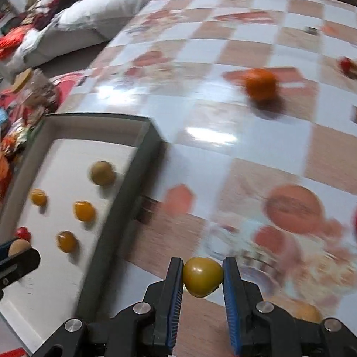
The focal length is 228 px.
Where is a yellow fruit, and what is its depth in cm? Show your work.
Location: (201, 277)
Edges: (202, 257), (202, 298)
Span in pixels = 298 - 257 = 41 px
Real span ~ 2.1 cm
Distance = focal length * real span / span in pixels = 228 * 2.1 / 41 = 11.7 cm
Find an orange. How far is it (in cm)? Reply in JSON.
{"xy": [261, 83], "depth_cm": 19.2}
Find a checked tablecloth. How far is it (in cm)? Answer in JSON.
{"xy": [336, 154], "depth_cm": 18.3}
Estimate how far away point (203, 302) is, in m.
0.18
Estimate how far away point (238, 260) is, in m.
0.18
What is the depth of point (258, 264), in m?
0.18
